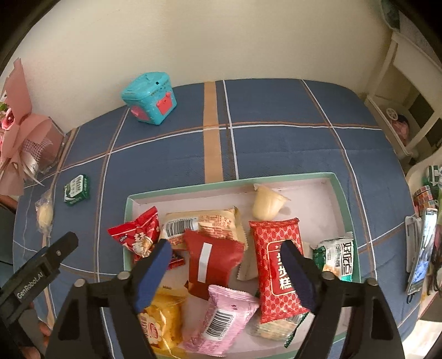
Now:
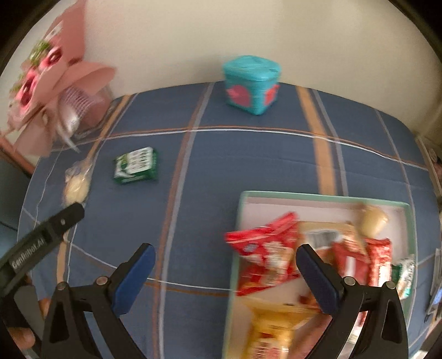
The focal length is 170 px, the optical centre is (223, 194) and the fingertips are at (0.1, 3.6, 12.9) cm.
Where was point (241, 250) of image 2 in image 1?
[119, 241]
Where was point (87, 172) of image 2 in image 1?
[49, 200]
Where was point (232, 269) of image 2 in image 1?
[123, 258]
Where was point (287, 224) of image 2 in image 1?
[149, 217]
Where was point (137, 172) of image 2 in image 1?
[75, 195]
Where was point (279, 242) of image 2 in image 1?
[144, 232]
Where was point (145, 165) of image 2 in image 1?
[79, 189]
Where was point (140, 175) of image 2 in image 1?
[78, 197]
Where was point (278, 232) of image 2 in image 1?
[143, 225]
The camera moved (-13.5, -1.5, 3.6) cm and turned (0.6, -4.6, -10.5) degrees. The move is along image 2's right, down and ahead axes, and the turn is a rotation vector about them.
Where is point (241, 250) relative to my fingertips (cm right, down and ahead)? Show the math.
Same point in image 1: (119, 241)
Lens distortion: too large to triangulate
Depth by eye ≈ 14.5 cm
Right of the camera = (x − centre x) × depth / focal length = (241 − 223) × 14.5 / 170 = 1.5 cm
Down from the camera = (y − centre y) × depth / focal length = (250 − 194) × 14.5 / 170 = 4.8 cm
Offset = (right, down, depth) − fingertips = (1.5, 4.8, 14.5) − (0.1, 3.6, 12.9) = (1.4, 1.2, 1.6) cm
Between the fingers? maybe
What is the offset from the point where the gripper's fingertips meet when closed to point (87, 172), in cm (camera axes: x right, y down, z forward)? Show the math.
Same point in image 1: (49, 200)
Lens distortion: too large to triangulate
Depth by eye ≈ 21.4 cm
Right of the camera ≈ -22.7 cm
Down from the camera ≈ -3.8 cm
Offset = (right, down, depth) − fingertips = (-22.7, -3.8, 21.4) − (0.1, 3.6, 12.9) = (-22.8, -7.4, 8.5) cm
Between the fingers? no
